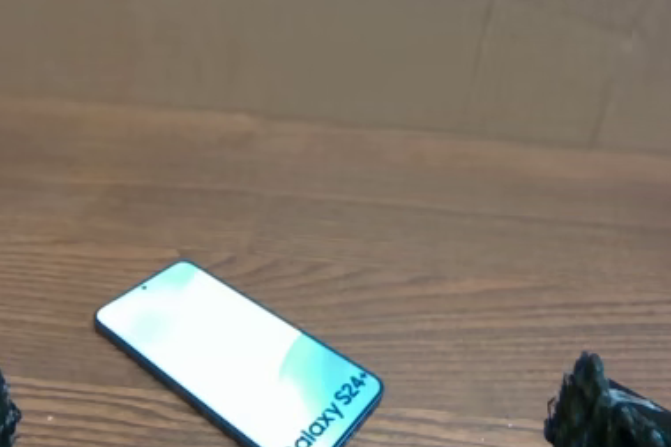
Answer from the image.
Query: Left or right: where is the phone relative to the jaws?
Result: Left.
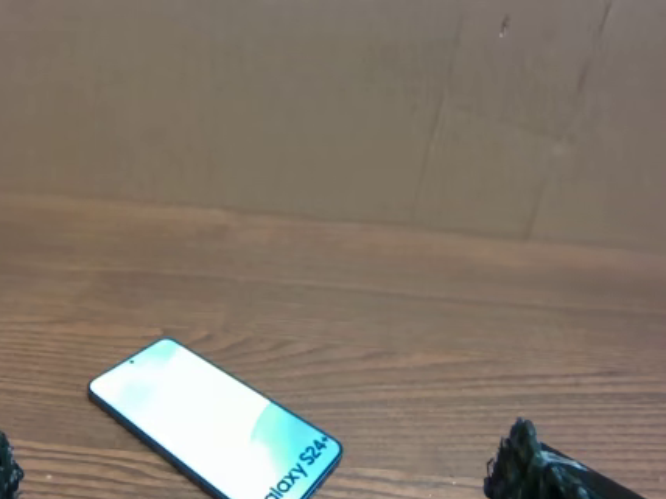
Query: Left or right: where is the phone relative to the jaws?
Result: Left.
